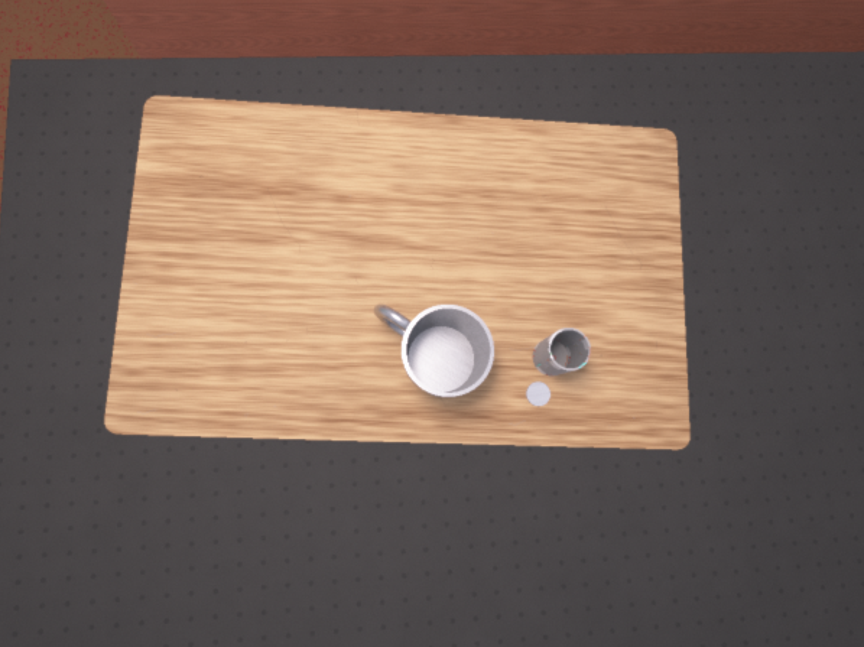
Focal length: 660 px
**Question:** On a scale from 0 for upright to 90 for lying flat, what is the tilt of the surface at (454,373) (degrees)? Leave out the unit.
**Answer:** 90

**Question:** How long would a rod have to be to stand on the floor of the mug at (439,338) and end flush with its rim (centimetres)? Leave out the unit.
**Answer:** 7

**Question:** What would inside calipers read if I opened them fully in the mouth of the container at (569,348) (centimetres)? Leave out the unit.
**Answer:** 3

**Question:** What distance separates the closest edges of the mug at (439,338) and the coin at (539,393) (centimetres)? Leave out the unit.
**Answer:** 5

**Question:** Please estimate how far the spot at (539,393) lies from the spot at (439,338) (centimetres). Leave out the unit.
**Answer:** 10

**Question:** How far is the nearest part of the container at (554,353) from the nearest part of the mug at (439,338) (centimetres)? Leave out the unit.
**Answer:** 5

